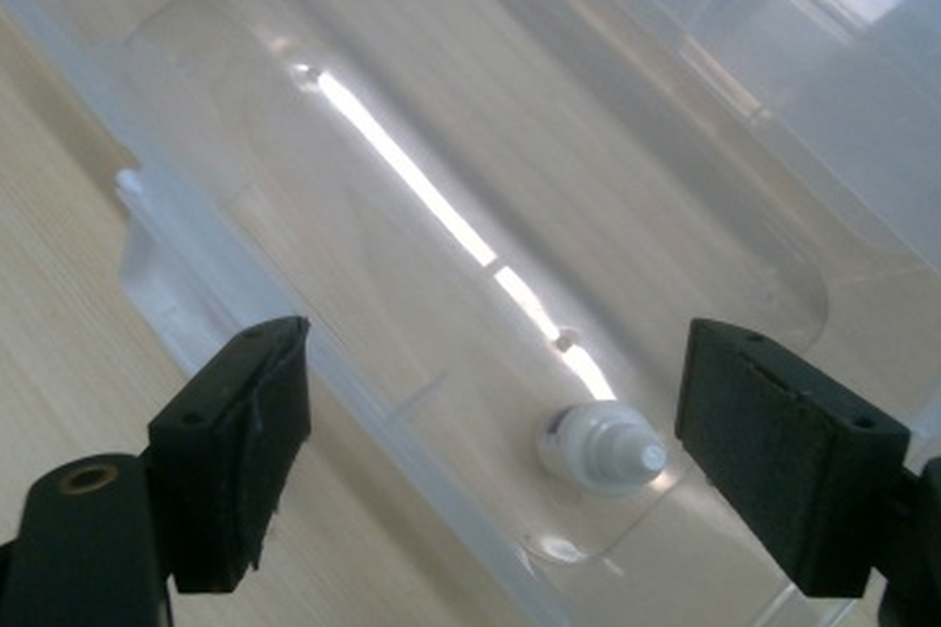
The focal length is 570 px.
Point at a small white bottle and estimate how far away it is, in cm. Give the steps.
Pixel: (602, 450)
Edges: (573, 408), (629, 493)
Span in the image = √((629 − 573)² + (493 − 408)²) = 102 px
Real span ≈ 3.2 cm
Depth = focal length × real span / span in the image = 570 × 3.2 / 102 = 17.9 cm
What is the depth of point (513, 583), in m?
0.22
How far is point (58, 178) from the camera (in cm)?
24.4
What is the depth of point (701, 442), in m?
0.10
